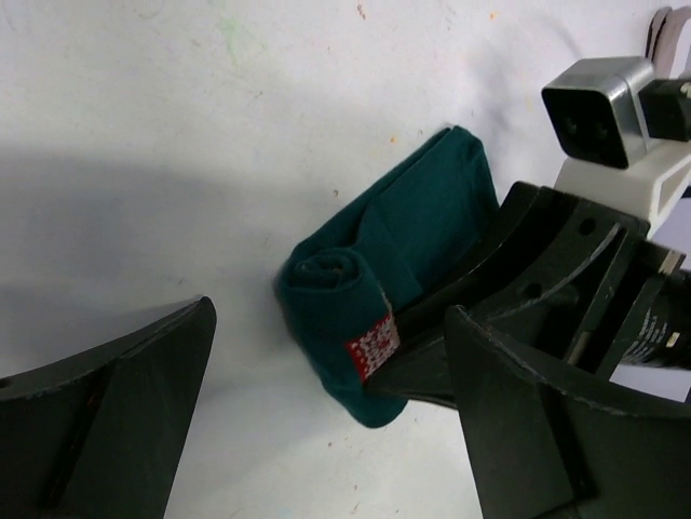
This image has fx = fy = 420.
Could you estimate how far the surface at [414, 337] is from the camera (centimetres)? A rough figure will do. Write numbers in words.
Nineteen centimetres

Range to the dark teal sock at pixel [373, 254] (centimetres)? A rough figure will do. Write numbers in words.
Nineteen centimetres

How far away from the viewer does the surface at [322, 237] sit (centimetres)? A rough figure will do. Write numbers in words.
Eighteen centimetres

